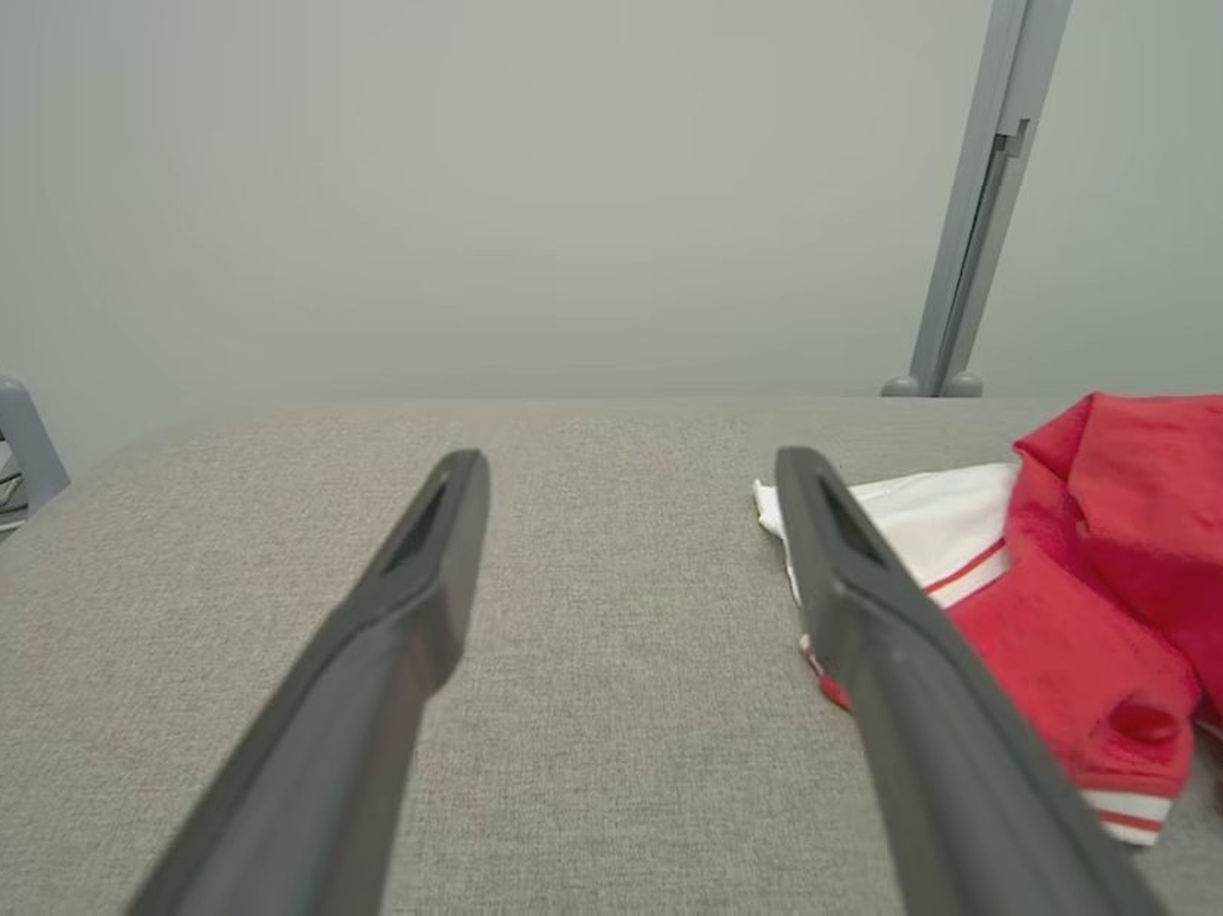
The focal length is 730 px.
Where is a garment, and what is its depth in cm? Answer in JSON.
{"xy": [1094, 678], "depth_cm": 21.8}
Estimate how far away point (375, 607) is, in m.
0.08
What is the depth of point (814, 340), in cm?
76.1
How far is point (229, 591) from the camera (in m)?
0.31
